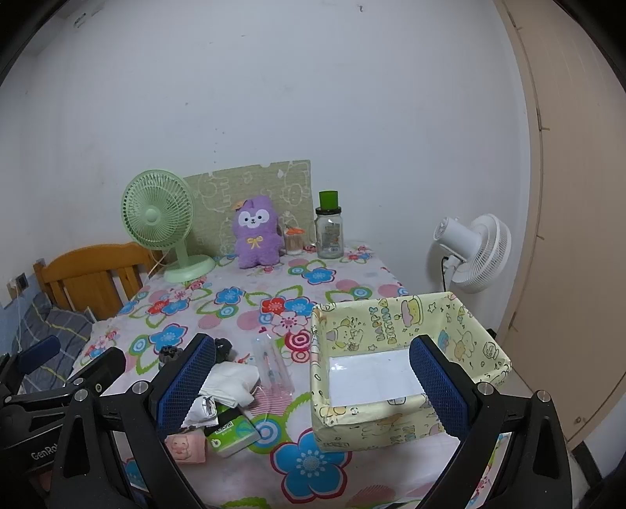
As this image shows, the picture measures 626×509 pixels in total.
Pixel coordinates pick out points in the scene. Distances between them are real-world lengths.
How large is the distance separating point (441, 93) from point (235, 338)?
100.8 cm

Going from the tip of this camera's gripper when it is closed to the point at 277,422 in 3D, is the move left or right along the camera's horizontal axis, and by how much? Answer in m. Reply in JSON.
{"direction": "left", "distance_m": 0.041}

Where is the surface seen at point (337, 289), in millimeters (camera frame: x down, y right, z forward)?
(47, 57, 521)

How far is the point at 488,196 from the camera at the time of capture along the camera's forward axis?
789 mm

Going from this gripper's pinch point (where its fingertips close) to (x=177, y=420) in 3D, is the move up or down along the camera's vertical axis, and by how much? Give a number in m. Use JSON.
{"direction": "down", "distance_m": 0.018}

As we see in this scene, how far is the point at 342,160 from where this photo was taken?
71.1 cm

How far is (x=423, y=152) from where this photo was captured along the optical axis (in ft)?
2.338

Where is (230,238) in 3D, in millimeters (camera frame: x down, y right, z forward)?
(-101, -271, 777)

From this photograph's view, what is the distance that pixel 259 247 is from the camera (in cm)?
65.4

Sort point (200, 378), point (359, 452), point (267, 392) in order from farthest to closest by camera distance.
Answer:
point (267, 392) → point (359, 452) → point (200, 378)

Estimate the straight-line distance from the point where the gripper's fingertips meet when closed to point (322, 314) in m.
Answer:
0.164

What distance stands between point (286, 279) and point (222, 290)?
16.0 cm

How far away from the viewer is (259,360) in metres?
0.314

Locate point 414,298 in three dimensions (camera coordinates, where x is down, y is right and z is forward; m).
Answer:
(0.039, 0.134, 0.292)

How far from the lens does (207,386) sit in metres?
0.243

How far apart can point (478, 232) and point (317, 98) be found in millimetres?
689

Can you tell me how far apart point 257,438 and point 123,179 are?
905 mm

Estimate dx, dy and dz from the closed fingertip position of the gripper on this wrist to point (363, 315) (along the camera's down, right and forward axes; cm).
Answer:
(2.3, 6.5, 16.7)

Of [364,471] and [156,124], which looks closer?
[364,471]

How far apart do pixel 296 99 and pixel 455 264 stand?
74.8 centimetres

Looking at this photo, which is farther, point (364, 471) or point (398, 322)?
point (398, 322)

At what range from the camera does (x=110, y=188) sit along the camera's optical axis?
2.076 ft

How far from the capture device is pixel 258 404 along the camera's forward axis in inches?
10.61

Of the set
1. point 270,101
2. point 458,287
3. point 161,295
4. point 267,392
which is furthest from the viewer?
point 458,287

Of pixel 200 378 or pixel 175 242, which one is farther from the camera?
pixel 175 242

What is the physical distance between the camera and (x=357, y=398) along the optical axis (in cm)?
25.9

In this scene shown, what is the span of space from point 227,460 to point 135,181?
61.2 cm
